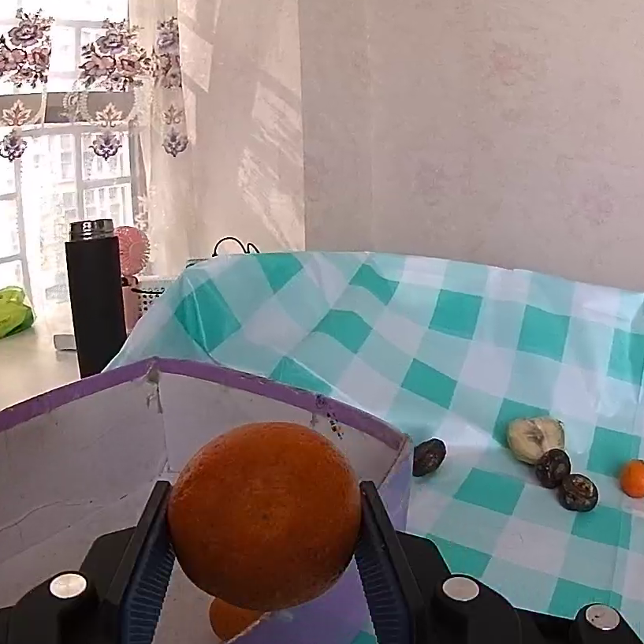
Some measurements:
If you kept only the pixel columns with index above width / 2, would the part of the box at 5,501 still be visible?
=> no
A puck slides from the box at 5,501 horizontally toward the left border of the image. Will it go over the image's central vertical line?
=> no
